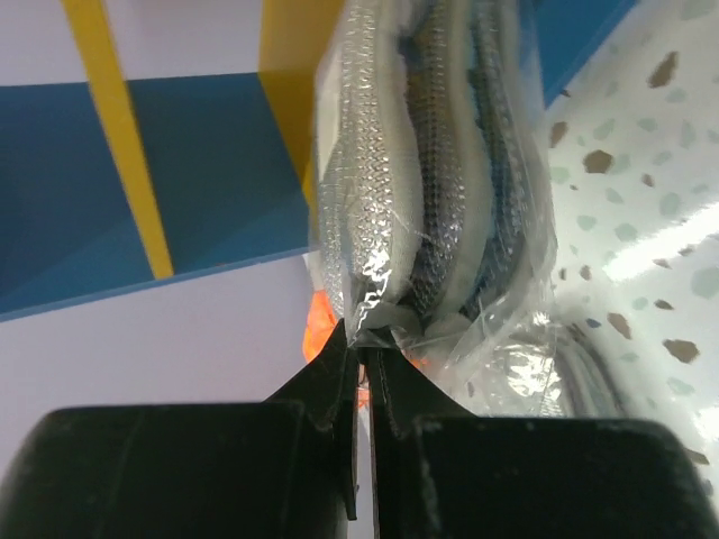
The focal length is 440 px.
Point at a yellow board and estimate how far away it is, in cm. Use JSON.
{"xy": [140, 190], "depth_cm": 23.0}
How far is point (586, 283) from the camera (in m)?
0.316
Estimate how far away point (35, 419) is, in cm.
75.4
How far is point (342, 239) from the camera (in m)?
0.123
